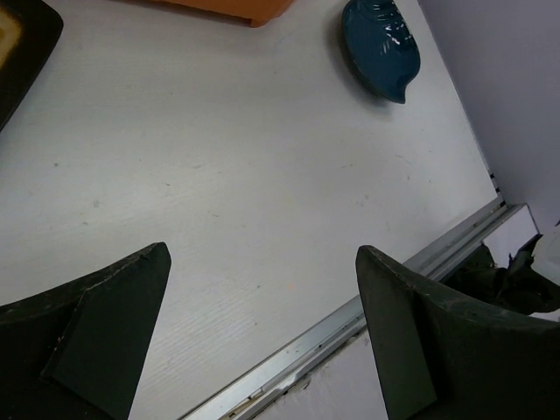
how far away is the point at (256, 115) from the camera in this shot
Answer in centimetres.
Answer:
40.2 cm
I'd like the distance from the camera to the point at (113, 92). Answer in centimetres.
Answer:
32.5 cm
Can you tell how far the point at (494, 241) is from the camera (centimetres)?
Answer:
60.2 cm
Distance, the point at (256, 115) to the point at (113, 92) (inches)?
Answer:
6.1 in
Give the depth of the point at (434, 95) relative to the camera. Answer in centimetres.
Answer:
60.0 cm
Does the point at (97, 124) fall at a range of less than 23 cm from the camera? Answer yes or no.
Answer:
No
